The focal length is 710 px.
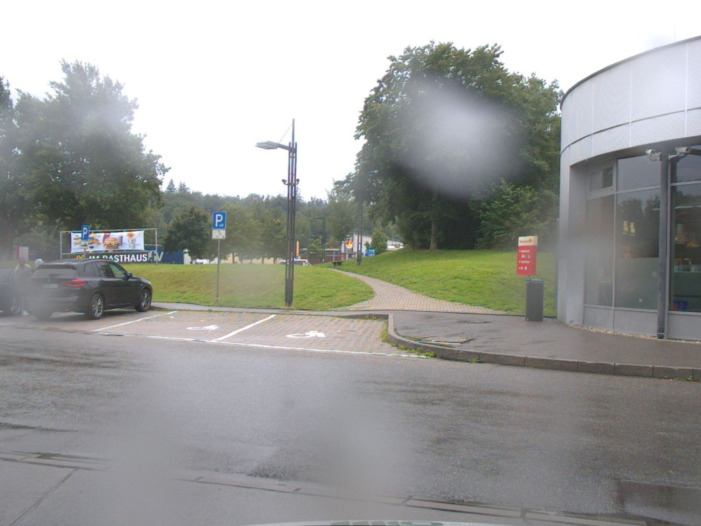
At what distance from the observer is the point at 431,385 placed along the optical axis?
891 cm

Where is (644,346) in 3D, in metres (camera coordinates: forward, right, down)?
(12.06, 5.00, 1.35)

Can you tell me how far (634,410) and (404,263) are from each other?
106 ft

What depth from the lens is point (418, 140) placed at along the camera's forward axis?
4185 cm

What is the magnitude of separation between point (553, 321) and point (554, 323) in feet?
2.89

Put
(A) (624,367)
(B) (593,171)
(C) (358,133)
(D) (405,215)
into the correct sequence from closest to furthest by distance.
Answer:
(A) (624,367), (B) (593,171), (C) (358,133), (D) (405,215)

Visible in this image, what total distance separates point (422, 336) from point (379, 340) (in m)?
0.87

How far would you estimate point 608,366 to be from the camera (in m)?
10.1

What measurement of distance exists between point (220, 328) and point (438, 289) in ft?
38.1

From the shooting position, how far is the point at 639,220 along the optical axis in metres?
21.9

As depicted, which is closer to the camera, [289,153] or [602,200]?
[602,200]

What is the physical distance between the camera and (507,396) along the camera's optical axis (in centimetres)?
830

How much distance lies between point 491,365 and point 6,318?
16056 millimetres

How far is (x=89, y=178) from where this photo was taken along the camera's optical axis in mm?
49753

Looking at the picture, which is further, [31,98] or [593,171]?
[31,98]

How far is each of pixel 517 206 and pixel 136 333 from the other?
28.4 metres

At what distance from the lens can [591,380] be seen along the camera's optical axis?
9540mm

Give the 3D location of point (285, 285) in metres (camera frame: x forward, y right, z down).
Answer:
(27.21, -2.50, 0.81)

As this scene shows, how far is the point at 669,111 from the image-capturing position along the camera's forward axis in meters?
13.6

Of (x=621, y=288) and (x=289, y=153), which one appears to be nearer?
(x=621, y=288)

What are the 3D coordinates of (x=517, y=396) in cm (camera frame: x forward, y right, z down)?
(822, 194, 148)

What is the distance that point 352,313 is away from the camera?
19.6 m

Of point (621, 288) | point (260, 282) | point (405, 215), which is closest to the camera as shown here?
point (621, 288)
